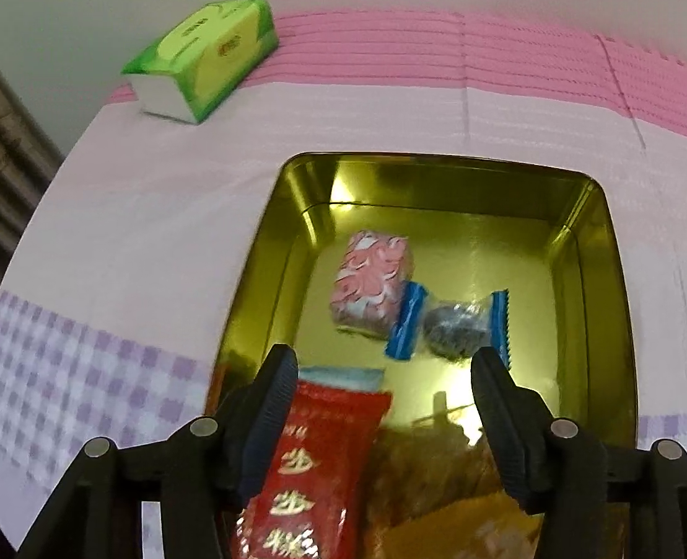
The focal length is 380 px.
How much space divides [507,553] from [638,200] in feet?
0.788

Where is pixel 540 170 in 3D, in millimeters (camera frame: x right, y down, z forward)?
(102, -56, 173)

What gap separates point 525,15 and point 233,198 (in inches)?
14.14

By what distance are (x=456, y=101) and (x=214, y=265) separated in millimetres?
219

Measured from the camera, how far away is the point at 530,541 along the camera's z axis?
94mm

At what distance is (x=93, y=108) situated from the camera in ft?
1.929

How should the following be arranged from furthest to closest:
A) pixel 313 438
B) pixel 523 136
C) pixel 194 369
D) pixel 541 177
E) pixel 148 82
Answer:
pixel 148 82
pixel 523 136
pixel 194 369
pixel 541 177
pixel 313 438

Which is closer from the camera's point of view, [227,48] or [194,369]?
[194,369]

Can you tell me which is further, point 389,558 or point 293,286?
point 293,286

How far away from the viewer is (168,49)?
0.894 ft

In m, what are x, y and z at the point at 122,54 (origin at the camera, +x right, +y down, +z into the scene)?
(-0.370, -0.350, 0.461)

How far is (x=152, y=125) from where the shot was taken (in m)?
0.322

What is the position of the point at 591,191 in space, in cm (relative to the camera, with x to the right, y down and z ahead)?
(13.0, -4.5, 16.5)

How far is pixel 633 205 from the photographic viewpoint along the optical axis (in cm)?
20.4

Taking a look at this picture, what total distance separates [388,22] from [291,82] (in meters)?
0.137

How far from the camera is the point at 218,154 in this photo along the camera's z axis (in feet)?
0.924

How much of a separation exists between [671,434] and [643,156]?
21.1cm

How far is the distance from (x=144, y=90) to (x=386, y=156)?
26.8 centimetres

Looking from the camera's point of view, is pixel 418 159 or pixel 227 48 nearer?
pixel 418 159

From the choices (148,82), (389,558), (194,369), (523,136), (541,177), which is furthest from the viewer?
(148,82)

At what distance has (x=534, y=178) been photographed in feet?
0.585

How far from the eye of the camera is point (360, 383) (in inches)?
6.80

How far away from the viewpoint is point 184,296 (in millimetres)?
227
